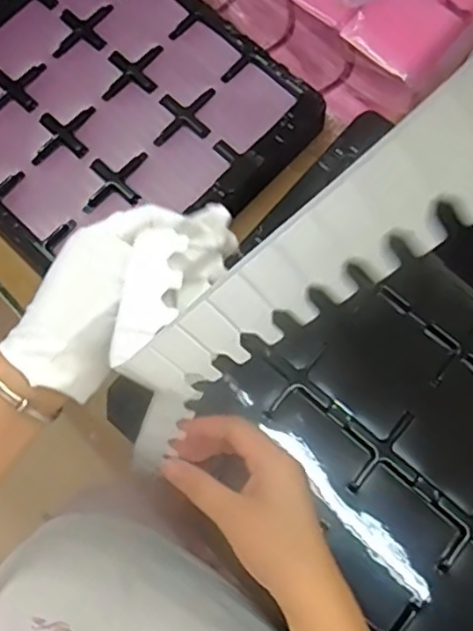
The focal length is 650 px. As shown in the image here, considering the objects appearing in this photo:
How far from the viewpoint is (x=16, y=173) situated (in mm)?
679

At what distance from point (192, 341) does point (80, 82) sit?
541 millimetres

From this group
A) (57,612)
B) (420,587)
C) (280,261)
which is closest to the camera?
(280,261)

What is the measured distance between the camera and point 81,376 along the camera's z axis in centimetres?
36.5

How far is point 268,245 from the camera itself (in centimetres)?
21.0

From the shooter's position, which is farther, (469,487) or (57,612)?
(469,487)

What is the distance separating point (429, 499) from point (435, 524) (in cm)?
1.9

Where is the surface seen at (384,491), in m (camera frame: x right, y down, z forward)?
(0.110, 0.130, 0.494)

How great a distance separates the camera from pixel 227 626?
452mm

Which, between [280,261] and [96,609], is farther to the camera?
[96,609]

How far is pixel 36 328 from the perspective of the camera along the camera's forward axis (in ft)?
1.20

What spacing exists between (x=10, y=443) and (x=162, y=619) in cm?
13.8

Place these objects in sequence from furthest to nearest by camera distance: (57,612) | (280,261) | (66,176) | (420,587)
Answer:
(66,176), (420,587), (57,612), (280,261)

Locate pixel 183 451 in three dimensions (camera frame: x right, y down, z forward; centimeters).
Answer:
(-3.7, 9.5, 46.4)

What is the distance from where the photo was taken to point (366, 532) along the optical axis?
0.48 meters

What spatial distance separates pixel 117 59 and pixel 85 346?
45.5 cm

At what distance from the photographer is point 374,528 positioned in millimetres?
485

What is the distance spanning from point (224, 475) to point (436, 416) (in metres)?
0.17

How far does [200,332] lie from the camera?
0.809 feet

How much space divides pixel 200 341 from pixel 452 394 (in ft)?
1.05

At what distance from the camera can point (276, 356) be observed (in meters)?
0.51

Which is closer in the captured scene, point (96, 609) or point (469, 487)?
point (96, 609)

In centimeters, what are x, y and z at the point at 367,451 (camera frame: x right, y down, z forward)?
(9.9, 10.2, 49.8)
